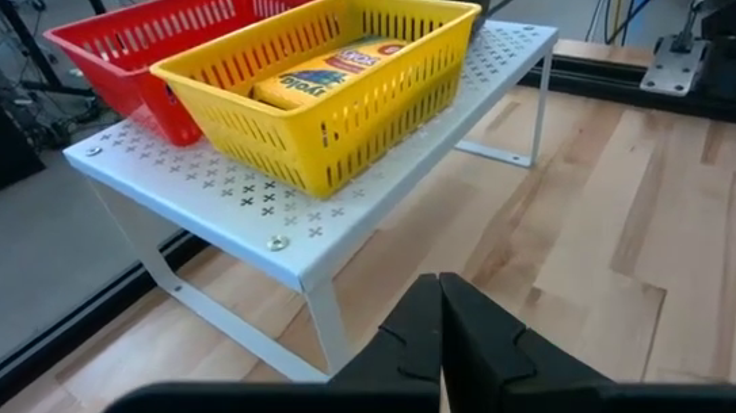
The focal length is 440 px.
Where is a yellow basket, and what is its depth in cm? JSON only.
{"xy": [312, 142], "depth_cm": 19.3}
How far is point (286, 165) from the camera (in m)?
0.209
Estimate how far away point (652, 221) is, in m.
0.378
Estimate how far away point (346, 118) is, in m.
0.202
